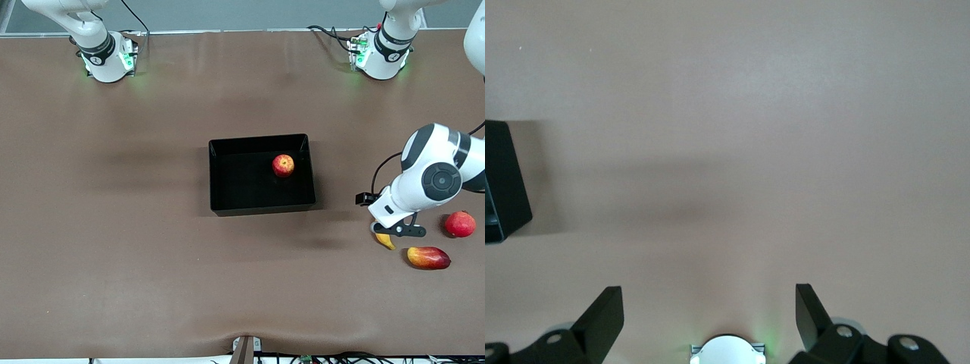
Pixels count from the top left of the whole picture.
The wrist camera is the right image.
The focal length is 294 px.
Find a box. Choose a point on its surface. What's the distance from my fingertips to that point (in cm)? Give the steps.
Where the fingertips would meet: at (710, 290), depth ≈ 16.4 cm
Box: at (504, 182), depth ≈ 57.6 cm
Ahead = object depth - fingertip depth = 57.6 - 16.4 = 41.2 cm
Right of the fingertips ≈ -43.6 cm
Down from the fingertips ≈ -6.1 cm
Straight-line distance = sqrt(ahead^2 + right^2 + down^2) = sqrt(41.2^2 + (-43.6)^2 + (-6.1)^2) = 60.3 cm
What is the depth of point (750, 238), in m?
0.674
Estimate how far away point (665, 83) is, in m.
0.600
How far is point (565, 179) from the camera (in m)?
0.649
